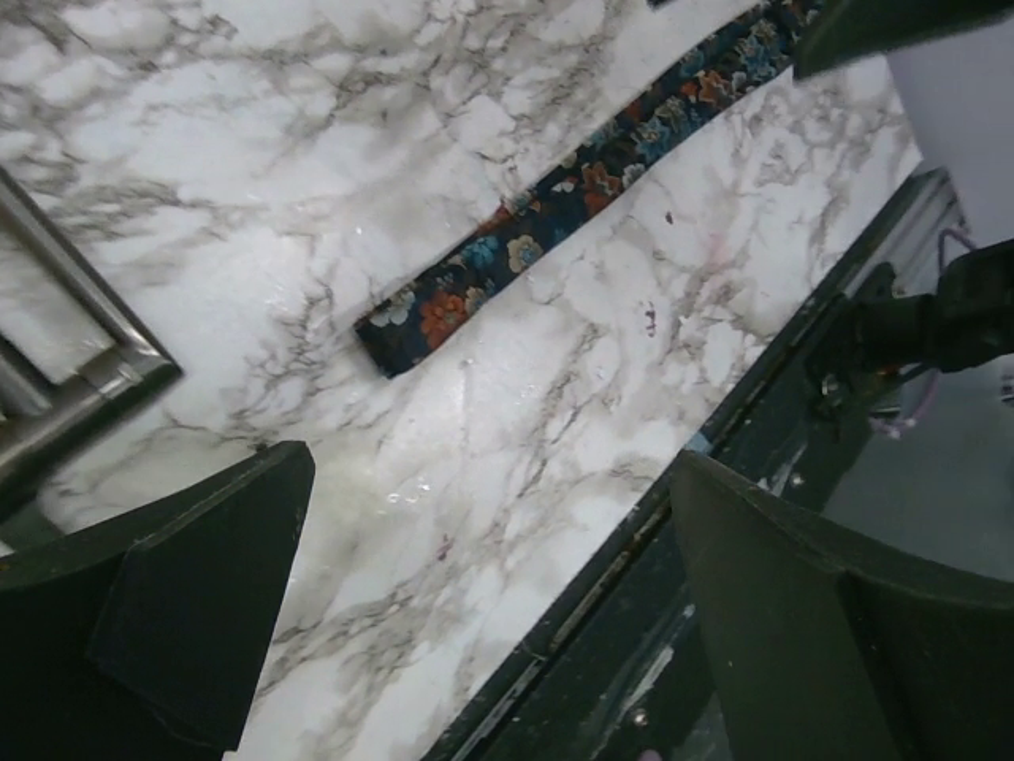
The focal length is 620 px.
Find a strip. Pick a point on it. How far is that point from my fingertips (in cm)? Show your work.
Where the fingertips would meet: at (484, 466), depth ≈ 14.9 cm
Strip: at (748, 51), depth ≈ 51.4 cm
Forward = object depth − fingertip depth = 51.4 − 14.9 = 36.5 cm
Right of the fingertips ≈ 20.5 cm
Down from the fingertips ≈ -30.0 cm
Distance = √(forward² + right² + down²) = √(36.5² + 20.5² + (-30.0)²) = 51.5 cm
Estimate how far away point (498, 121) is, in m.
0.381
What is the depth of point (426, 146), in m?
0.351
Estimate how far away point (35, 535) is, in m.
0.229
